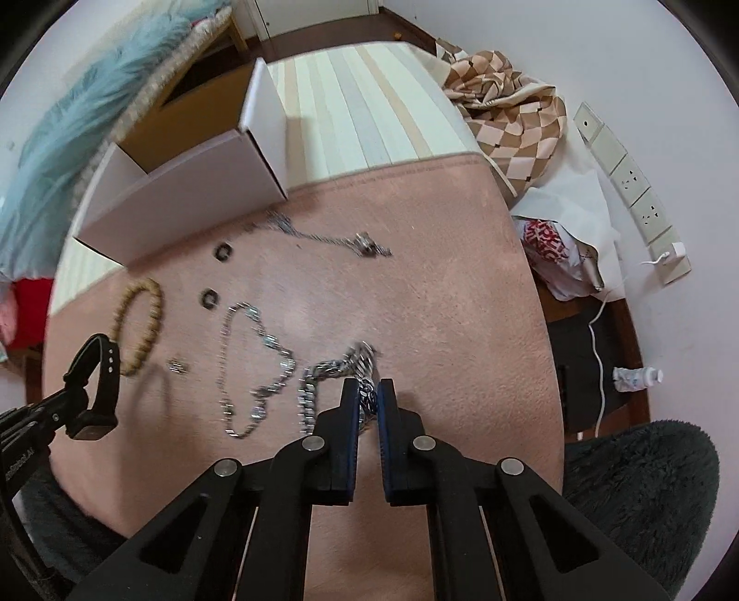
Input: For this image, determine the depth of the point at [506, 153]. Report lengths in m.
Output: 0.482
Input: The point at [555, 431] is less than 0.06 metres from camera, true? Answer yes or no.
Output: no
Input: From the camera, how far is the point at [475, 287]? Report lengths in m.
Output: 0.156
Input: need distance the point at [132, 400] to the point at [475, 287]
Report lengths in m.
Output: 0.263
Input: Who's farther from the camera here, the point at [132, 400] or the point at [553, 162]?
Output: point at [553, 162]
